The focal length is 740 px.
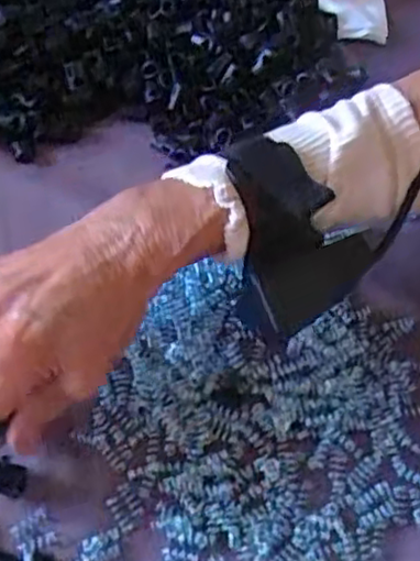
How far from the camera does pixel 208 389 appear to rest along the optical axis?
0.384 metres

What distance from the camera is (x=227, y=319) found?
16.01 inches

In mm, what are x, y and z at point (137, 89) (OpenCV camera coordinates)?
(-48, -126, 477)

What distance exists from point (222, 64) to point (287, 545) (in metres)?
0.296

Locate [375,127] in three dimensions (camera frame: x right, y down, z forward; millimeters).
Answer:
(82, -76, 356)

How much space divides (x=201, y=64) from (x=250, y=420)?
0.791 feet

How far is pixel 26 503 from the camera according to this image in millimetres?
361

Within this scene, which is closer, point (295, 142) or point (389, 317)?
point (295, 142)

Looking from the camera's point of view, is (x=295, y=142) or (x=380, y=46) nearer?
(x=295, y=142)

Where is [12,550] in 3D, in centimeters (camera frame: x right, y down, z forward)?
(-8.7, 11.7, 34.7)

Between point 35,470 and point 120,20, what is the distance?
29.9 centimetres

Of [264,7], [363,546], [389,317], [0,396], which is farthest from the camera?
[264,7]

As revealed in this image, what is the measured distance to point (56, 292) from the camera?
0.315 m

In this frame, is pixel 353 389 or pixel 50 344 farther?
pixel 353 389

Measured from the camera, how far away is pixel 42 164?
0.468 metres

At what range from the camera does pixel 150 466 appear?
36.7 cm

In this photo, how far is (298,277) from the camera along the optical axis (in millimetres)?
358

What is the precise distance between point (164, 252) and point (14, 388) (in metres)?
0.083

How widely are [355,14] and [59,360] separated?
0.362 m

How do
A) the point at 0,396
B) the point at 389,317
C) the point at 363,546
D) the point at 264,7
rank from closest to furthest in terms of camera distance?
1. the point at 0,396
2. the point at 363,546
3. the point at 389,317
4. the point at 264,7

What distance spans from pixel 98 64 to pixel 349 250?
0.720 ft

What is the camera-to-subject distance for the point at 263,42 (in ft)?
1.625

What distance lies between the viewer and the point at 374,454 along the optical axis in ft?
1.222
